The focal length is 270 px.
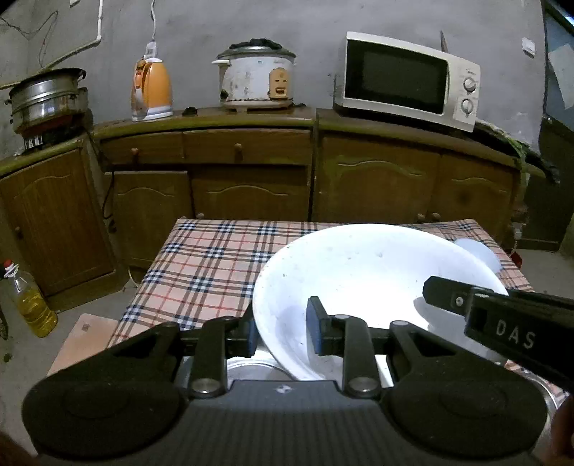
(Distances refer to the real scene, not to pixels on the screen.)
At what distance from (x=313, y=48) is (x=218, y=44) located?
43.5cm

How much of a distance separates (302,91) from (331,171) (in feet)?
1.834

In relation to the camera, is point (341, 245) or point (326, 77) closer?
point (341, 245)

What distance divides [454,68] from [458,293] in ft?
2.804

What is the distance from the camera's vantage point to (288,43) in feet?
3.077

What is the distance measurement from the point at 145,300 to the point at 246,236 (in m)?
0.281

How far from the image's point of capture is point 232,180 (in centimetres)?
80.1

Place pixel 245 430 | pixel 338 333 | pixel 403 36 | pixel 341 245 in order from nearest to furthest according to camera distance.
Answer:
pixel 245 430, pixel 338 333, pixel 341 245, pixel 403 36

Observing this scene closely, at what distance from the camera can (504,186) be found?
694 mm

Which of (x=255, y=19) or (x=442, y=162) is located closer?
(x=442, y=162)

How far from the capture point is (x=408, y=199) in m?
0.773

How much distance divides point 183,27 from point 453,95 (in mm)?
1190

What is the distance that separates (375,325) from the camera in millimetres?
184

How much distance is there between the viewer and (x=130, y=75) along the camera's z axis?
3.328 ft

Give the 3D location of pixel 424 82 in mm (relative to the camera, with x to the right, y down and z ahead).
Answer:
(428, -499, 635)

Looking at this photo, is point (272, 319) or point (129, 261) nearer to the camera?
point (272, 319)

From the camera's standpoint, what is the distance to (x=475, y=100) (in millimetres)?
620

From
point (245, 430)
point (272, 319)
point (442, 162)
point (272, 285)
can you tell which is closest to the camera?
point (245, 430)

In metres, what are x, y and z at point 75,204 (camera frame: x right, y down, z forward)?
(-0.791, -0.149, 0.772)

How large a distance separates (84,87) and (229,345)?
1488mm

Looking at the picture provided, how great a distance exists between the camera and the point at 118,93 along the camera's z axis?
3.500 feet

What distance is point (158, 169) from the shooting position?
31.39 inches

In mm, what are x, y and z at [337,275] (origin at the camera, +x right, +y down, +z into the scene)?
(38, 23, 195)
